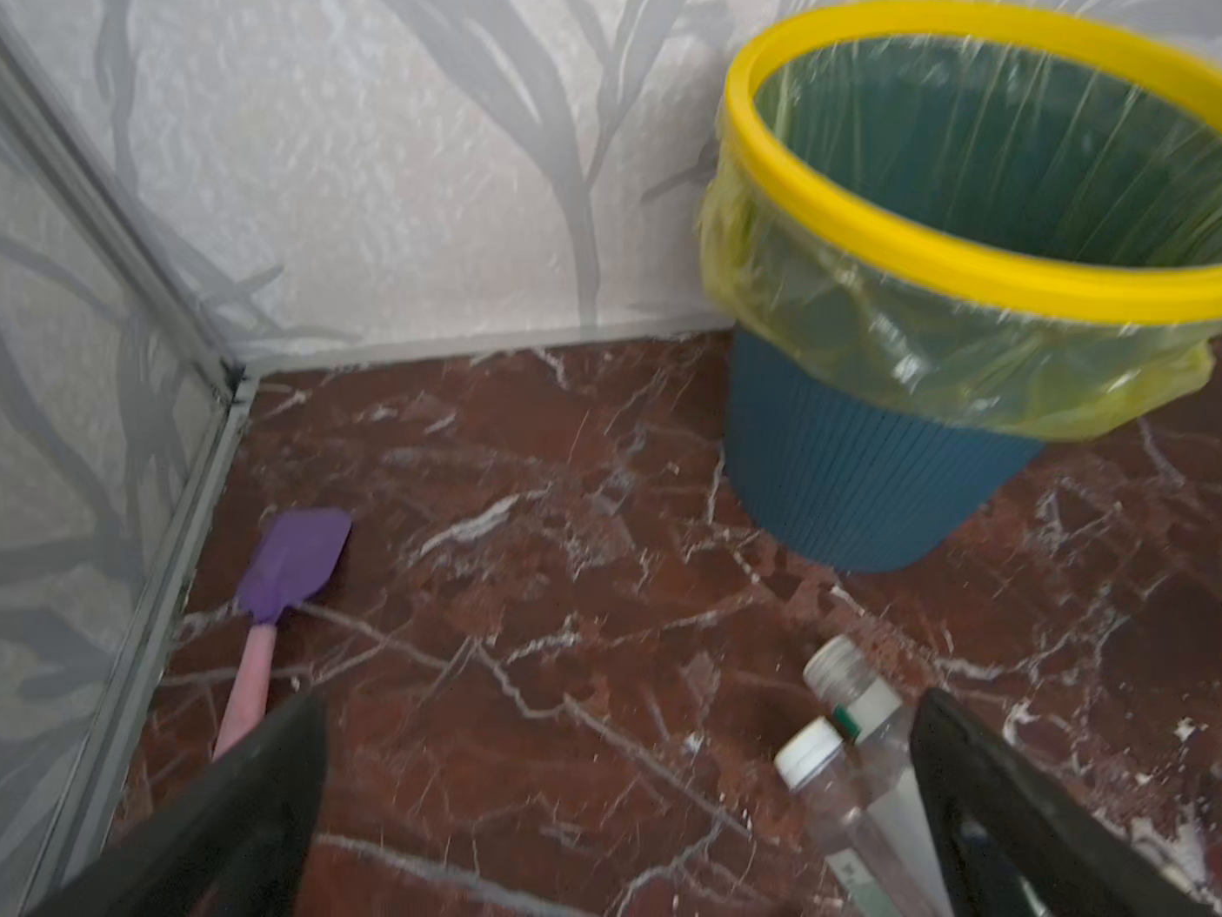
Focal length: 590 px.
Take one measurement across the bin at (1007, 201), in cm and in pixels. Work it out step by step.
Real size ≈ 28.3 cm
Edges: (845, 5), (1099, 433)
Apparent size = √((1099 - 845)² + (433 - 5)²) = 498 px
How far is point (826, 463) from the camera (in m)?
0.365
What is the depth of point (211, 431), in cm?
61.4
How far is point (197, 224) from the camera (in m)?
0.512
